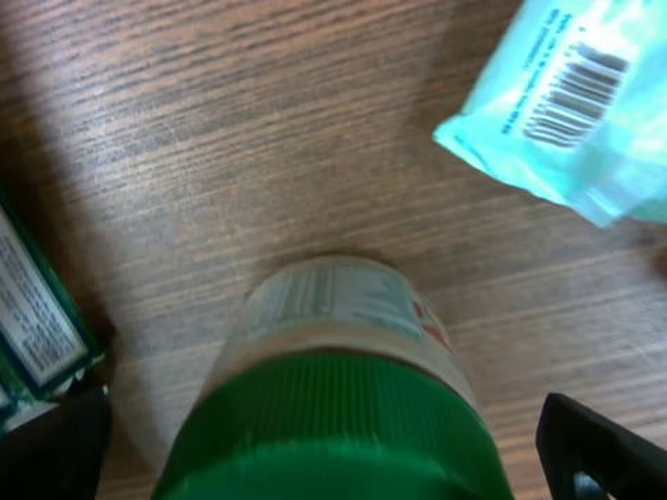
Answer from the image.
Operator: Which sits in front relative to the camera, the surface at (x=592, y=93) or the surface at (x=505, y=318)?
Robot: the surface at (x=592, y=93)
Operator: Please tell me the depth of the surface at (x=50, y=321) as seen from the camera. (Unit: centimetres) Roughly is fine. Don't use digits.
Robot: thirteen centimetres
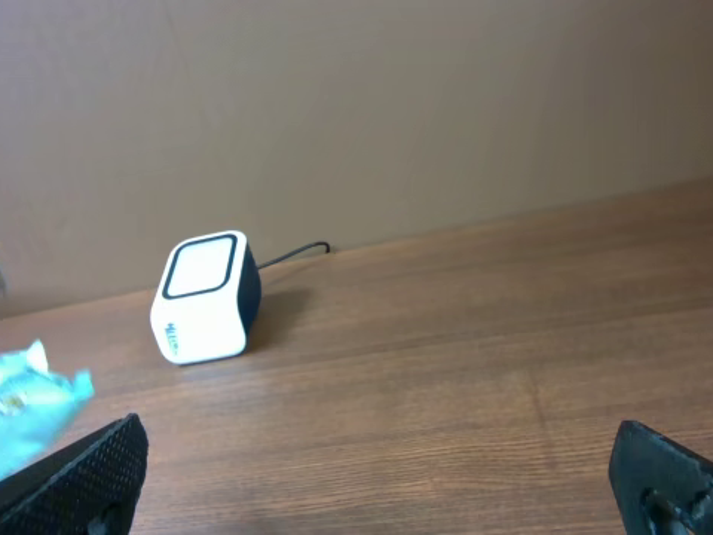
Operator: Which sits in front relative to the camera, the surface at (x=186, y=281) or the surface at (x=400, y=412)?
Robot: the surface at (x=400, y=412)
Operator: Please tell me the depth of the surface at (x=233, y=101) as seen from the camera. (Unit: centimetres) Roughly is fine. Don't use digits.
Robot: fifty-six centimetres
